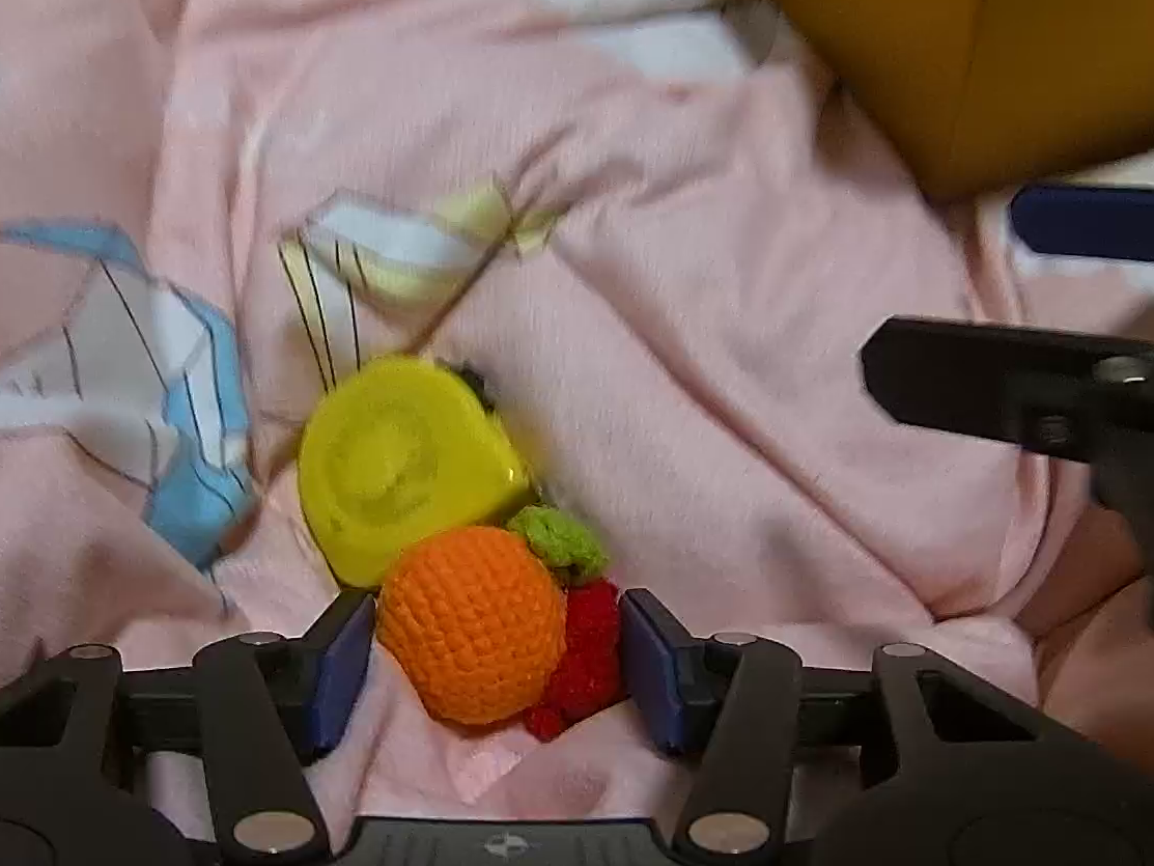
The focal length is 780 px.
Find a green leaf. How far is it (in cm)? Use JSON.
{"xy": [559, 536], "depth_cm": 15.2}
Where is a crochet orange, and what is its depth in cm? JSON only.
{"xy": [476, 633], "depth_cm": 13.5}
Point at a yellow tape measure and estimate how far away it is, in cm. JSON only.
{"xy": [398, 472], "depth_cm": 18.0}
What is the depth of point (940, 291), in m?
0.20
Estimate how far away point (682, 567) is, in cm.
16.8
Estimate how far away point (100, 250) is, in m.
0.16
